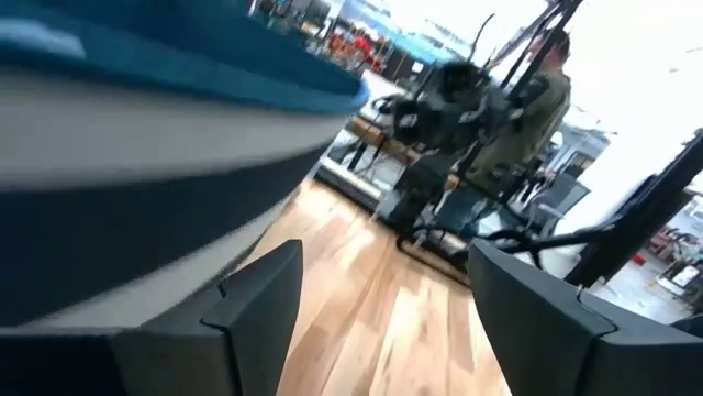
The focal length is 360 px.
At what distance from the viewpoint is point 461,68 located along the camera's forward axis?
1.688 ft

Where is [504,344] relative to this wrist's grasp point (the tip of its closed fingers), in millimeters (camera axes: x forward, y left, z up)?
(-24, -26, -16)

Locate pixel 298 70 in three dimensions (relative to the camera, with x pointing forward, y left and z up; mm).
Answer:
(369, 58, 135)

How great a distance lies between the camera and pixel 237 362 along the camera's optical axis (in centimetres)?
6.2

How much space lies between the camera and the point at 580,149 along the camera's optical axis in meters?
3.956

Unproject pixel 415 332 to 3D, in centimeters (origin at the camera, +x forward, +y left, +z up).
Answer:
(50.7, -8.8, -18.8)

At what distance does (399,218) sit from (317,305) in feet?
1.262

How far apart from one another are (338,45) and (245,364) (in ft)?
16.563

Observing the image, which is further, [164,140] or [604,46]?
[604,46]

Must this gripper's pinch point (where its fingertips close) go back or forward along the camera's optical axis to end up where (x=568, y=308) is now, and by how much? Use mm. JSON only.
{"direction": "back", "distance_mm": 44}

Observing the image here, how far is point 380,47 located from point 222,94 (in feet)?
15.778

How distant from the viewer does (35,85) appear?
63mm

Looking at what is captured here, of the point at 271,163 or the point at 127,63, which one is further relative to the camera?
the point at 271,163

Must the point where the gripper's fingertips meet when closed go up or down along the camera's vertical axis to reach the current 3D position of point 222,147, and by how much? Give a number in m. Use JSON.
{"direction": "up", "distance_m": 0.038}

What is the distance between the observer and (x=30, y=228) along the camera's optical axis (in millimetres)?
85

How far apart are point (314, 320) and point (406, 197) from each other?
1.379ft

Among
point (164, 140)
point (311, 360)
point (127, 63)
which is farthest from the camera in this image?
point (311, 360)

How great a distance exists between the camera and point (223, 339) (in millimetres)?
57

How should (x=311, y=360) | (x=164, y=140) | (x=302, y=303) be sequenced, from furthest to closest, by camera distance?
1. (x=302, y=303)
2. (x=311, y=360)
3. (x=164, y=140)

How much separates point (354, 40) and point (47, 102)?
195.52 inches

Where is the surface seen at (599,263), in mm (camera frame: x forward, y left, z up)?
(696, -484, -123)

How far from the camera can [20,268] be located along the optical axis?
0.300ft

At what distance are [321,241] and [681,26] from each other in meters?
4.944

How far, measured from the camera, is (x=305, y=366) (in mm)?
363

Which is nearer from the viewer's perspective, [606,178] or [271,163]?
[271,163]

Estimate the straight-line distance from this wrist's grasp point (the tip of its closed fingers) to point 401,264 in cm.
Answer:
58.1

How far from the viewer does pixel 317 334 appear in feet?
1.347
